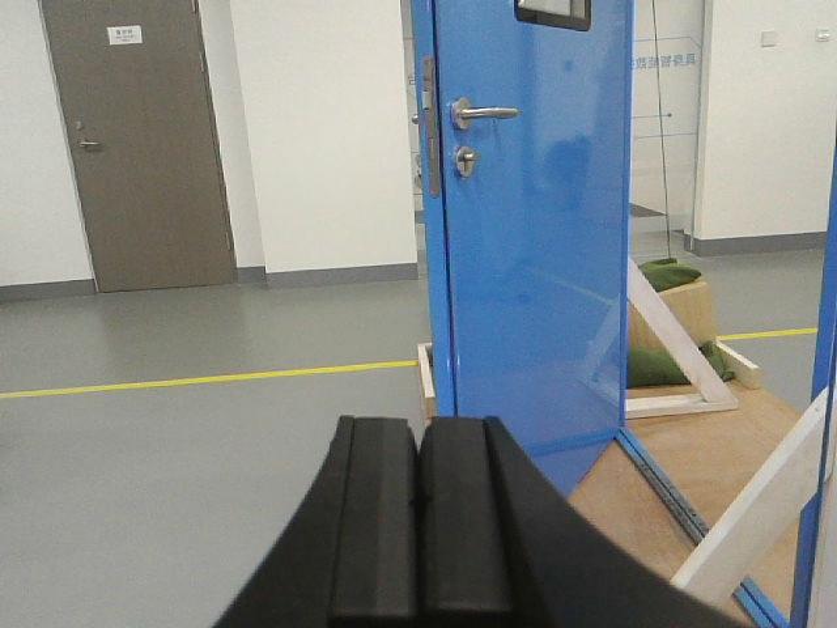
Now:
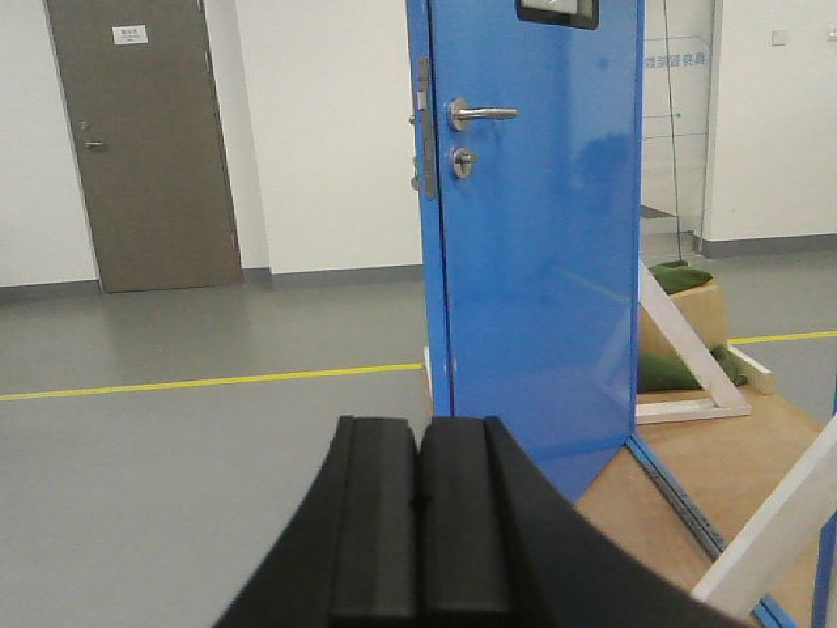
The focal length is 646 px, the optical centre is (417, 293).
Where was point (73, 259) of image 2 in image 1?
[69, 259]
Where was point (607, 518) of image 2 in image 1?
[597, 510]
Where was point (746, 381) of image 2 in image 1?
[733, 376]
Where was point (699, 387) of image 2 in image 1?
[687, 382]
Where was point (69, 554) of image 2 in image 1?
[69, 547]
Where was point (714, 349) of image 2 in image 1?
[703, 346]
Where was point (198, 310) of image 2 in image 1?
[193, 309]
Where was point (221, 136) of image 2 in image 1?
[216, 136]
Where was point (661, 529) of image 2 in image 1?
[649, 519]
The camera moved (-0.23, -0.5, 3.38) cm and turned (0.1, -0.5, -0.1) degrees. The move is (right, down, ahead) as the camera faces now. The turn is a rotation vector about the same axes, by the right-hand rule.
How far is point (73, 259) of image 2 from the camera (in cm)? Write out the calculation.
In image 1: (69, 259)
Lens distortion: small
Corrected for the turn = (69, 259) rotated by (-0.1, 0.5, 0.1) degrees = (76, 260)
Parallax in x = 76 - 73 = 3 px, too small to triangulate
Depth ≈ 406.1 cm
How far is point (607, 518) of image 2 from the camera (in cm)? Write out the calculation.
In image 1: (597, 510)
Lens distortion: small
Corrected for the turn = (597, 510) rotated by (-0.1, 0.5, 0.1) degrees = (603, 512)
Parallax in y = 512 - 518 = -6 px, too small to triangulate
Depth ≈ 156.6 cm
